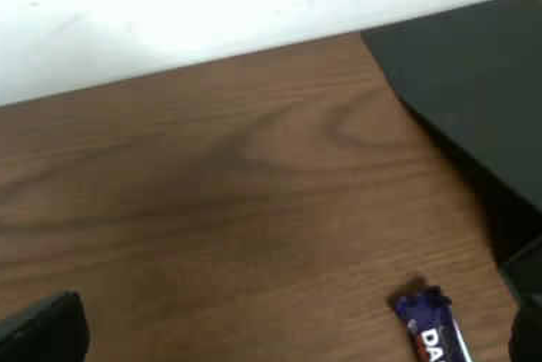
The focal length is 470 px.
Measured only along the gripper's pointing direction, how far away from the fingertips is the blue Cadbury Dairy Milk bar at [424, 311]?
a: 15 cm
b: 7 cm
a
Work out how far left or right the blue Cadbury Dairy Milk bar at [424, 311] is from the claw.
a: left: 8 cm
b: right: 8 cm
b
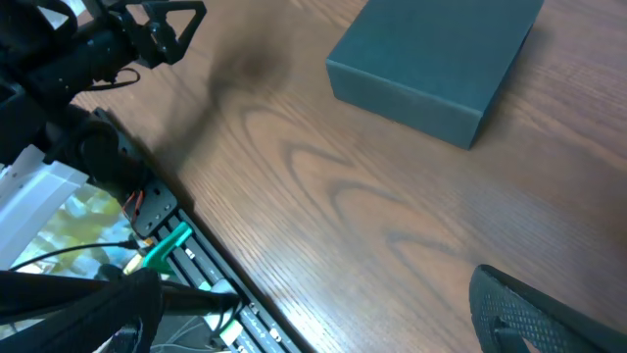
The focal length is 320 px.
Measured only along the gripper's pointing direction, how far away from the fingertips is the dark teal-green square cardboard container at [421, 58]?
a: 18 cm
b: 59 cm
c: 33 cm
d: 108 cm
c
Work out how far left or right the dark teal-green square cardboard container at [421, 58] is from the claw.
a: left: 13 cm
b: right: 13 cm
b
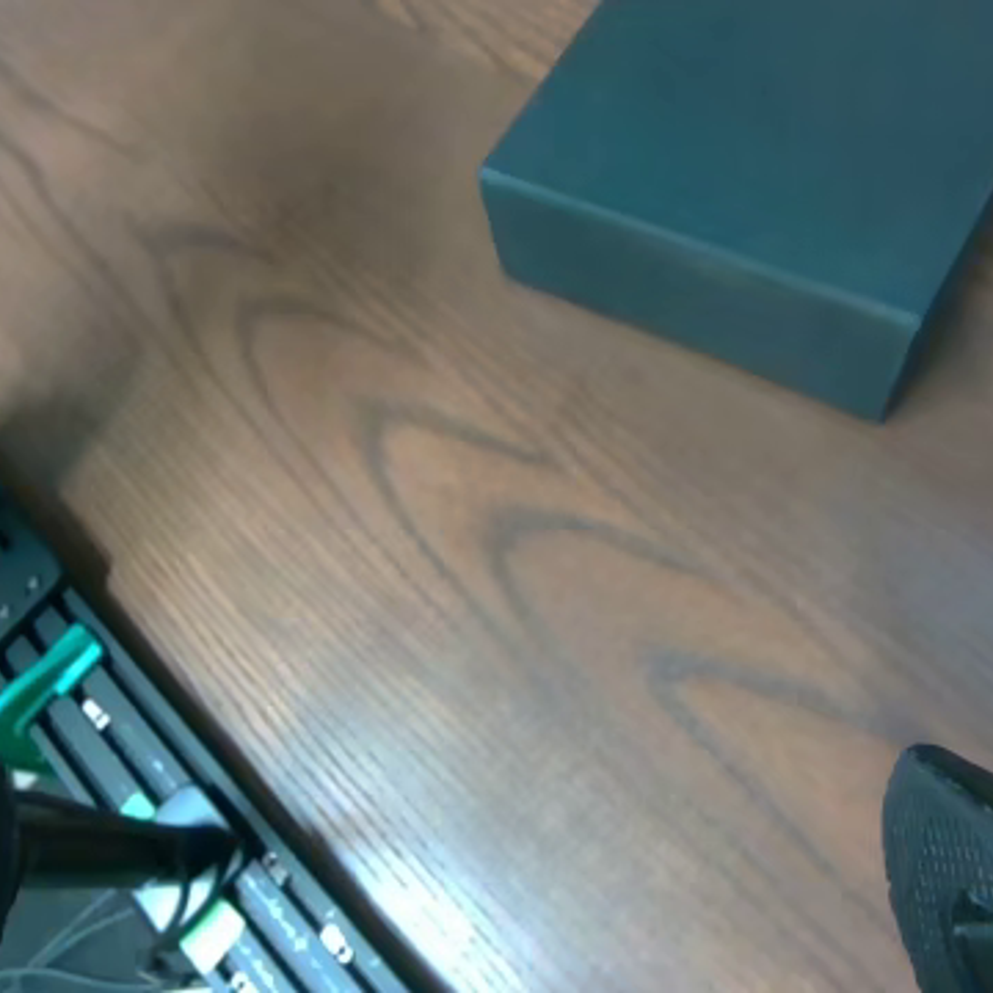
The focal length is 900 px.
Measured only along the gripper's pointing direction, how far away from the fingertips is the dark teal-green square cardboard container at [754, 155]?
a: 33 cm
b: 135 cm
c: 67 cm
a
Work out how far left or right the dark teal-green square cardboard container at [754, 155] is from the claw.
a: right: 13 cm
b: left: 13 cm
a
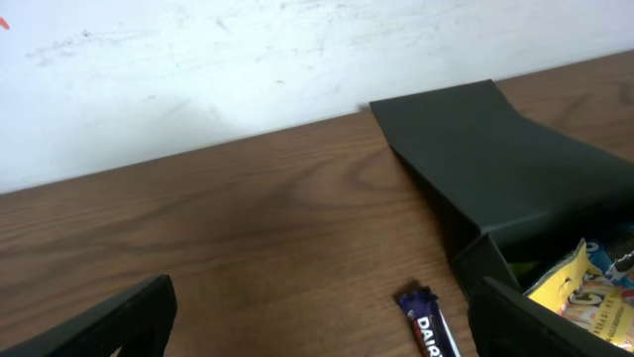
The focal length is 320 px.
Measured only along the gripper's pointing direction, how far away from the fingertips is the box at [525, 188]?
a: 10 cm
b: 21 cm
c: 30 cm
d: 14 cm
b
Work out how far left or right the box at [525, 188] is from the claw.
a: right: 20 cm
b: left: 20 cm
a
